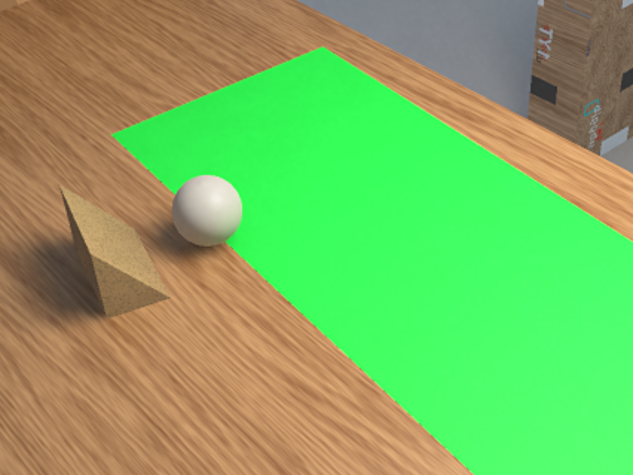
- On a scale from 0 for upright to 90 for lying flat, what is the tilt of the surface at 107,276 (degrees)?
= 0
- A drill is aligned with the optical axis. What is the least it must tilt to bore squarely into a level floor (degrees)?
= 51
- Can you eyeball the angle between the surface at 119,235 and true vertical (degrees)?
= 38
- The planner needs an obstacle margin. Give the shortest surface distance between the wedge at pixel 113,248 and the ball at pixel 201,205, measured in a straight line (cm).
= 3.2
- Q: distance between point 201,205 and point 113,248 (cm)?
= 7.5
